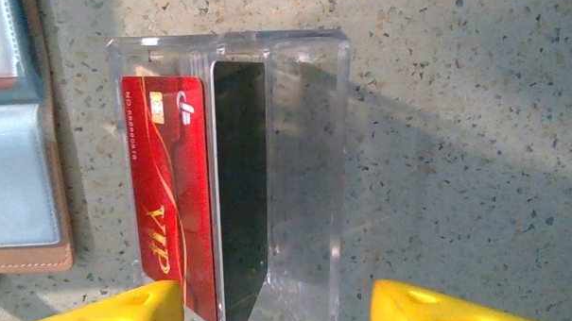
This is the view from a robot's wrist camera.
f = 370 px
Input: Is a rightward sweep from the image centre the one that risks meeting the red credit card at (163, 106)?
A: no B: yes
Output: A
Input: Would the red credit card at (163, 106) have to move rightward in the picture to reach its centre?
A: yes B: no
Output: A
